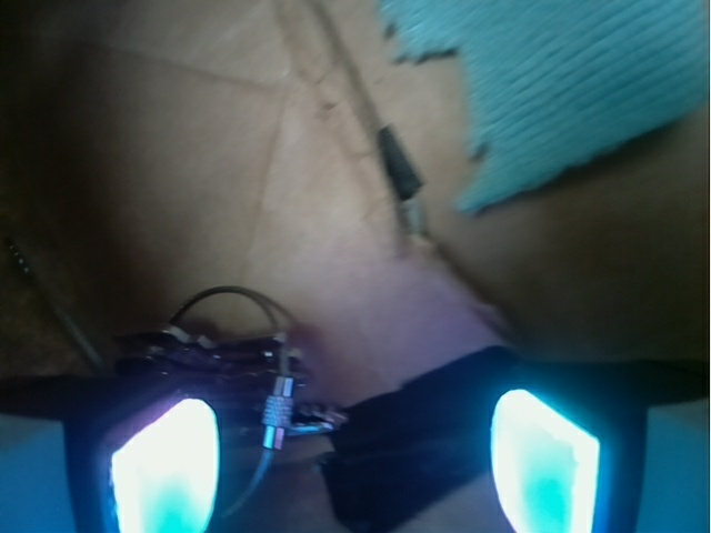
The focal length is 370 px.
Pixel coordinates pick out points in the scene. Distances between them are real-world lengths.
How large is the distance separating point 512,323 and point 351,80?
59mm

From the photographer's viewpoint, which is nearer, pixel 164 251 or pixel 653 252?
pixel 653 252

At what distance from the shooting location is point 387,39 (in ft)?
0.217

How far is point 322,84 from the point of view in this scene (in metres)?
0.070

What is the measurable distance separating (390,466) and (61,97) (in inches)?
4.74

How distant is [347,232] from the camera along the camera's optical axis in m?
0.077

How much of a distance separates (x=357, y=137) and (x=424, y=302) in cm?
3.6

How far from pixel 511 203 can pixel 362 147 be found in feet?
0.101

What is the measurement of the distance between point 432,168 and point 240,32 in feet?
0.155

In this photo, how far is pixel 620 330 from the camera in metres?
0.071

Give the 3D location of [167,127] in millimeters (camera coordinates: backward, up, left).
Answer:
(-81, 33, 39)

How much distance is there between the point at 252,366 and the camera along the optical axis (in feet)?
0.287

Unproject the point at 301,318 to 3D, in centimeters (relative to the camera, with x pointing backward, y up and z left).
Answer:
(-8.5, -1.1, 0.9)

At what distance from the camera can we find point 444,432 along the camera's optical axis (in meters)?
0.081

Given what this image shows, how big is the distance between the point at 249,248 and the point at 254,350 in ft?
0.080

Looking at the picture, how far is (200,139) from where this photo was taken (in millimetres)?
79

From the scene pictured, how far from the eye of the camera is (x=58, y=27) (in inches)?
3.13

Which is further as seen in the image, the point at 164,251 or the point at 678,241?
the point at 164,251

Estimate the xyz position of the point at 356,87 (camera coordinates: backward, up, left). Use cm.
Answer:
(-7.0, 3.6, -0.3)

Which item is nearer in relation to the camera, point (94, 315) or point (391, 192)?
point (391, 192)

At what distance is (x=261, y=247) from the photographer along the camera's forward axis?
8.3cm
